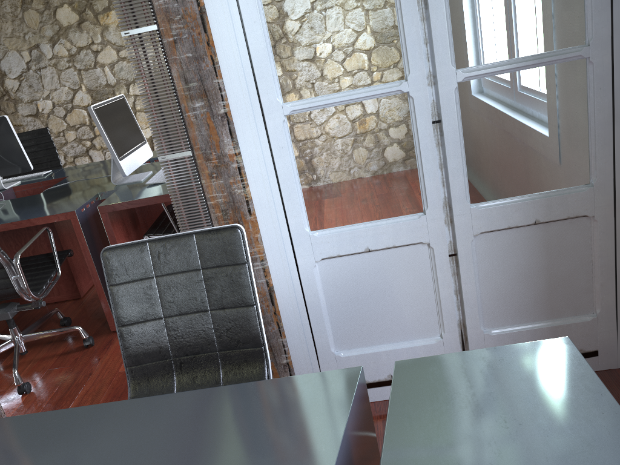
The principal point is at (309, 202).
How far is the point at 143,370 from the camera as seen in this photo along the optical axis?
1.57m

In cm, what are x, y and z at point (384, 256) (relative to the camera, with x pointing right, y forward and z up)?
(26, 188, -19)

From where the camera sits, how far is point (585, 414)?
96 centimetres

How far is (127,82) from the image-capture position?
4.64m

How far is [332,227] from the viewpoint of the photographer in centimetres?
185

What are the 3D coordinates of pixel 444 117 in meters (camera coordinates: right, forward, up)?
(0.43, 1.70, 0.27)

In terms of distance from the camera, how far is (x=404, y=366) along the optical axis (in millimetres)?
1190

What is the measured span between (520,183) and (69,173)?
3158 millimetres

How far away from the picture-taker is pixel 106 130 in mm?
2918

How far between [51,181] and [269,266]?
2.51 meters

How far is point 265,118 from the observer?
1719 millimetres

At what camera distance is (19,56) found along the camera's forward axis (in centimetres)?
460

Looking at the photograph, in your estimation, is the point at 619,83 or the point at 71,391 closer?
the point at 619,83

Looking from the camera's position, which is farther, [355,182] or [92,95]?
[92,95]

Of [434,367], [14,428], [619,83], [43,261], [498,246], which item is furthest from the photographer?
[43,261]

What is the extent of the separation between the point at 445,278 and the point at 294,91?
0.83 meters

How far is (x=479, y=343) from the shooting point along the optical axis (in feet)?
6.45

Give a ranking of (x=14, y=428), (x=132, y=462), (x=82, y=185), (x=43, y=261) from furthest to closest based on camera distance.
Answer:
(x=82, y=185)
(x=43, y=261)
(x=14, y=428)
(x=132, y=462)

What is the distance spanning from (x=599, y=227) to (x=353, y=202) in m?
0.83

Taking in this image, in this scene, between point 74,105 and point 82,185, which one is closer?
point 82,185

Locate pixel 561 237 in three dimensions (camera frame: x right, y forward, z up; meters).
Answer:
(0.86, 1.84, -0.12)

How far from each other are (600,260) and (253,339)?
121cm

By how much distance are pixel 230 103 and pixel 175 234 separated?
0.46m
